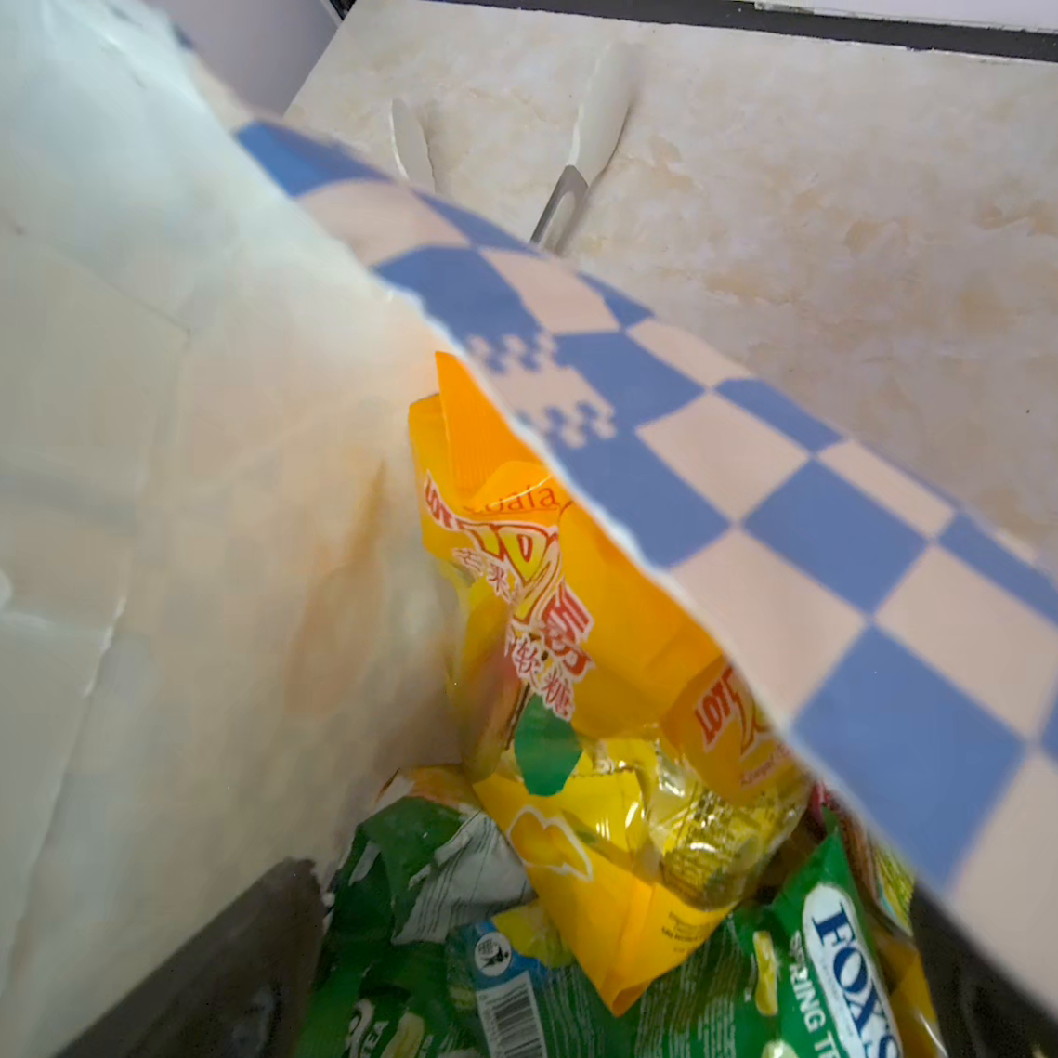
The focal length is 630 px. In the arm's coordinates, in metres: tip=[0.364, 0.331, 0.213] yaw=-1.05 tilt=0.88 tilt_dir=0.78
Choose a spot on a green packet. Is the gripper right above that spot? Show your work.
Green packet: pixel (766, 1024)
Spot straight below the gripper: (689, 846)
Gap right in the image ≈ 0.013 m
Gap up in the image ≈ -0.040 m
Image right, in the arm's axes = (cos(yaw), sin(yaw)) = (cos(-1.05), sin(-1.05)) = (0.498, -0.867)
Image up, in the arm's axes = (-sin(yaw), cos(yaw)) = (0.867, 0.498)
Move = gap right × image right + gap up × image up = 0.013 × (0.498, -0.867) + (-0.040) × (0.867, 0.498) = (-0.028, -0.031) m
Target = tip + move = (0.364, 0.331) + (-0.028, -0.031) = (0.336, 0.300) m
Length of the move = √((-0.028)² + (-0.031)²) = 0.042 m
Lined up (within 0.02 m)? 0.042 ≥ 0.02, so no
